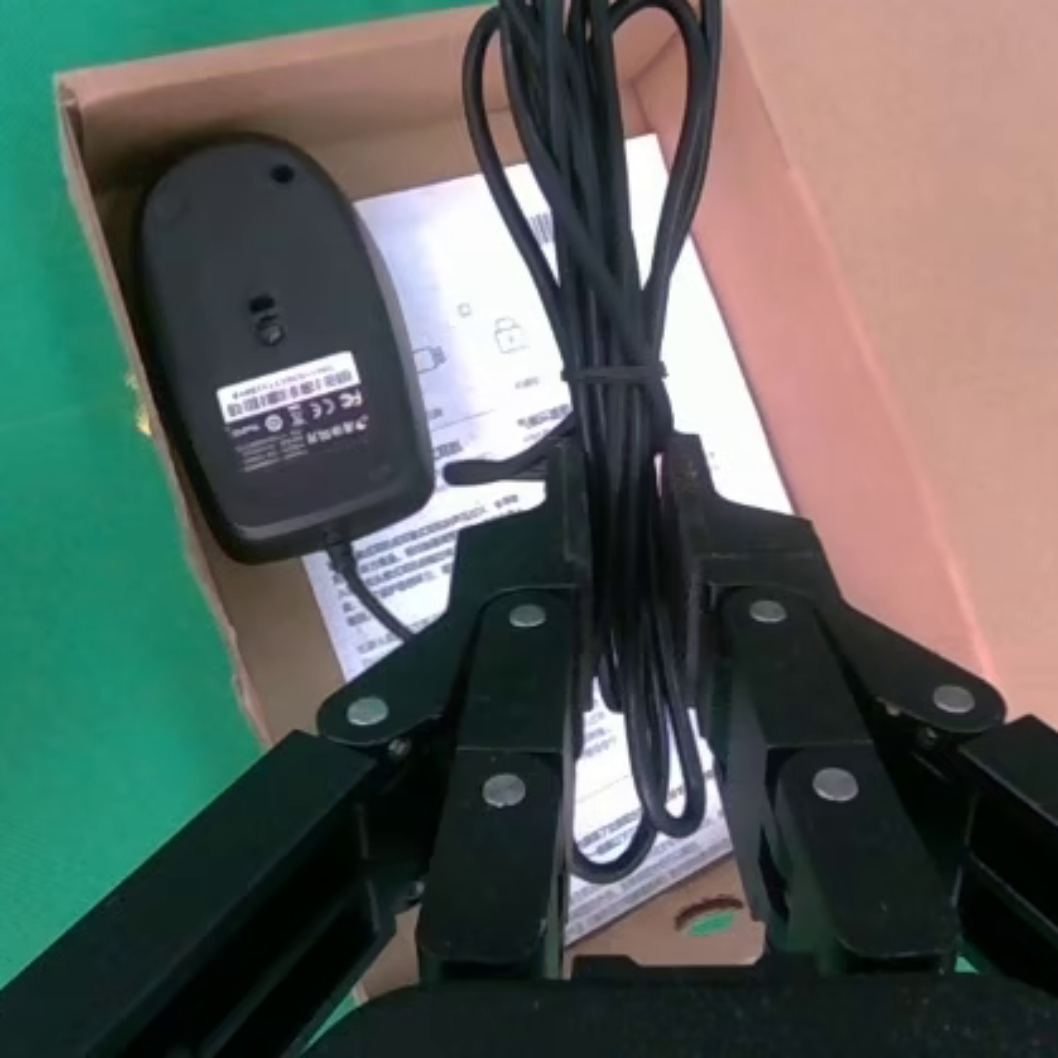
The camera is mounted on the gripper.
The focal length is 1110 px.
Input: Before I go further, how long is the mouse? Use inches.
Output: 3.9
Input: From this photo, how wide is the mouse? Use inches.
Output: 2.4
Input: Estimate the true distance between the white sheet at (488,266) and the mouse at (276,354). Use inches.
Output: 3.4
